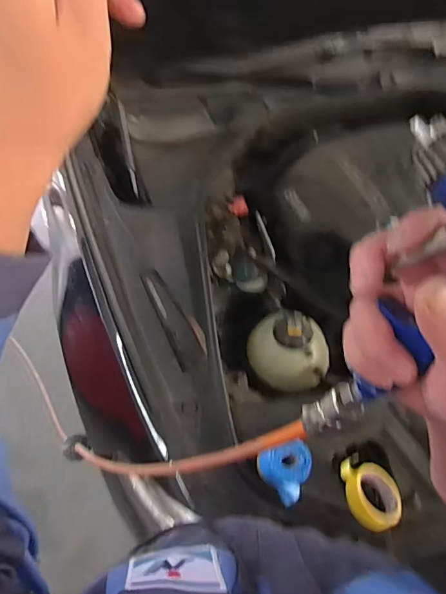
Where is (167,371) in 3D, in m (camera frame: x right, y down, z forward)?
(-0.105, 0.142, 0.785)

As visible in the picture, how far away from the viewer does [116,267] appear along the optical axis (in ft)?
2.926

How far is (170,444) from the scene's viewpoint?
29.11 inches

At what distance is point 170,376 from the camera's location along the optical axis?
0.781 m

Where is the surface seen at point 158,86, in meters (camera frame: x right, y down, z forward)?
(-0.176, -0.579, 1.134)

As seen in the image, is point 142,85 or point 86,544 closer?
point 142,85

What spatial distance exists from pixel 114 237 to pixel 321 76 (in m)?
0.787

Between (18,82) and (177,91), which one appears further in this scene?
(177,91)

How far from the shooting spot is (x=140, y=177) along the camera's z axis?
105.4 centimetres

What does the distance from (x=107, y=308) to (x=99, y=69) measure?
2.245 feet

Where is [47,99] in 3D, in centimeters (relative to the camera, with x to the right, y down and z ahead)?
(-8.0, -9.0, 18.7)

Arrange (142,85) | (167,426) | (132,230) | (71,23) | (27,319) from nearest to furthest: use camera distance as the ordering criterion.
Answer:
(71,23)
(167,426)
(132,230)
(142,85)
(27,319)

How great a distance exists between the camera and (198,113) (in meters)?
1.149

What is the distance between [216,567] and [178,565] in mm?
26

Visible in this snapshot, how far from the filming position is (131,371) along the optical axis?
0.794 metres

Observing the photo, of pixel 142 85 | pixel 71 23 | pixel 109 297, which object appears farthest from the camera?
pixel 142 85

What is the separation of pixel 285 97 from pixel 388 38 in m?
0.409

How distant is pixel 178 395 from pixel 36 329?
3.016 ft

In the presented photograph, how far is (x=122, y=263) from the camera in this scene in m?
0.898

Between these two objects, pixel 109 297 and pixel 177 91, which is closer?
pixel 109 297

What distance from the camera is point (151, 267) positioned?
0.892m

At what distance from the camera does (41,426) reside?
4.814ft

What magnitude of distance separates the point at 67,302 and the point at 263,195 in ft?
1.907
